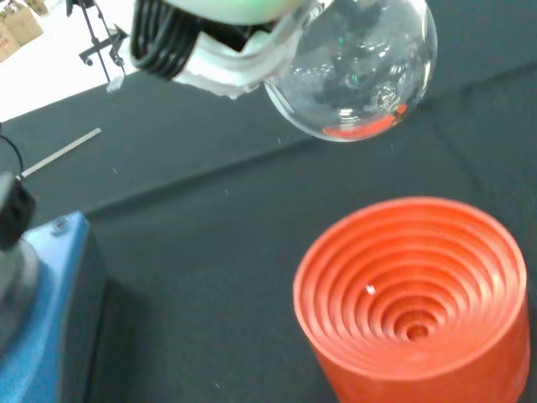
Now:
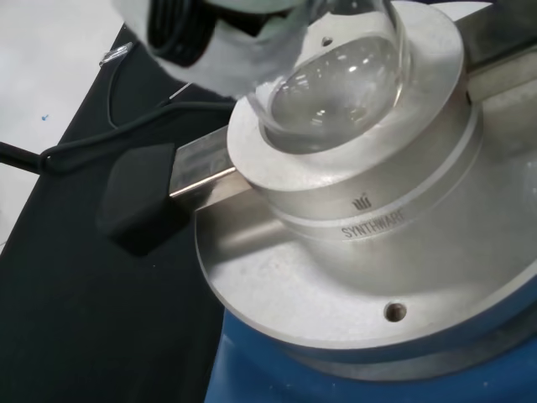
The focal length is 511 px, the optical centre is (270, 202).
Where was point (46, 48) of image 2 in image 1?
out of view
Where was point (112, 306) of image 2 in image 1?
out of view
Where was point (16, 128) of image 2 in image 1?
out of view
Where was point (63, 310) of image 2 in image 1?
out of view
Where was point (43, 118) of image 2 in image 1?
out of view
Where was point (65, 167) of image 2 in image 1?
out of view
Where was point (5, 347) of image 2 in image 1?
out of view
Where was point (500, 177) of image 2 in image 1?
out of view
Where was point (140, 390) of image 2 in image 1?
out of view
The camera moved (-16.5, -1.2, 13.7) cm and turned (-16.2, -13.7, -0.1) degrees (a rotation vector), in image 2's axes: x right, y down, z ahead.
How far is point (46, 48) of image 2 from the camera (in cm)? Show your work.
Same point in image 1: out of view, so can't triangulate
Estimated depth ≈ 318.6 cm
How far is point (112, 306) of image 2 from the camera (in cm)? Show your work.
Same point in image 1: out of view, so can't triangulate
Estimated depth ≈ 33.8 cm
